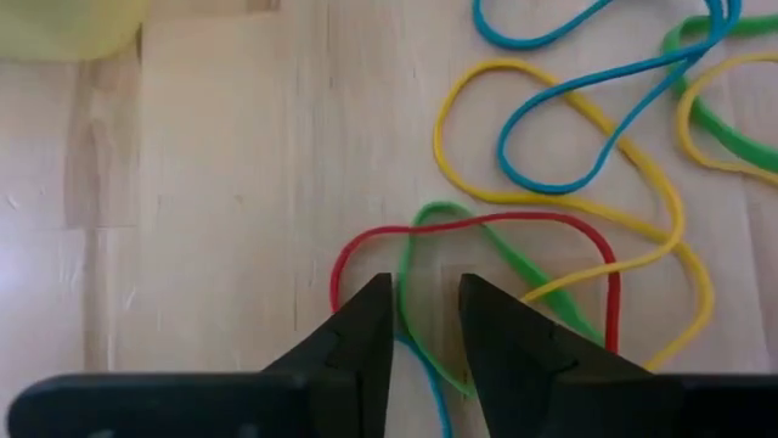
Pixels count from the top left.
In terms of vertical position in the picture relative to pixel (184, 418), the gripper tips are further up.
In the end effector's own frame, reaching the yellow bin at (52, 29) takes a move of 10 cm to the left, 7 cm up and 1 cm forward.
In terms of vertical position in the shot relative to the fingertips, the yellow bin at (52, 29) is further up.
